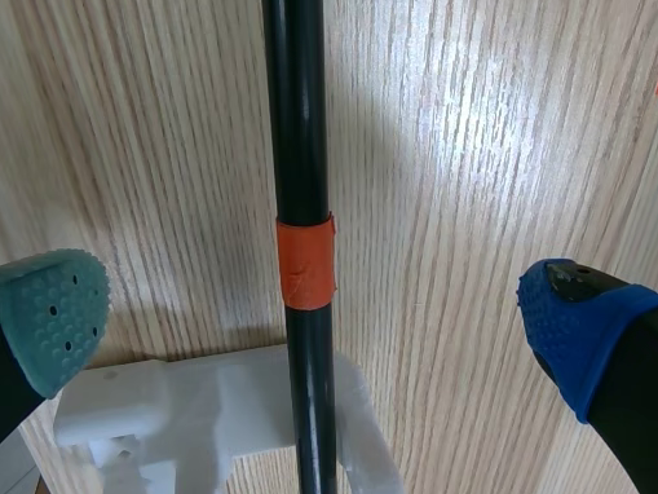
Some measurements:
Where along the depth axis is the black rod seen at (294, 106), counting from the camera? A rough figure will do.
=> 9 cm
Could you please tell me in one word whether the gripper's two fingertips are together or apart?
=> Apart
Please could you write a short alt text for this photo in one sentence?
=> A gripper with one teal and one blue fingertip is over a wood-grain surface, with a black rod and a white object in view.
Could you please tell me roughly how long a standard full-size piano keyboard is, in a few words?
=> About 1.2 metres
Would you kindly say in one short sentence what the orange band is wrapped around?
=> The orange band is wrapped around the black rod.
